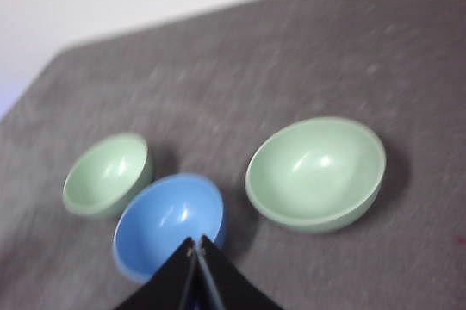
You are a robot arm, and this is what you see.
For a grab at the centre of this view, which way would the grab be too far relative to the green bowl at (x=313, y=177), left or right?
left
Of the left or right border of the picture, which does the green bowl at (x=313, y=177) sit away from?
left
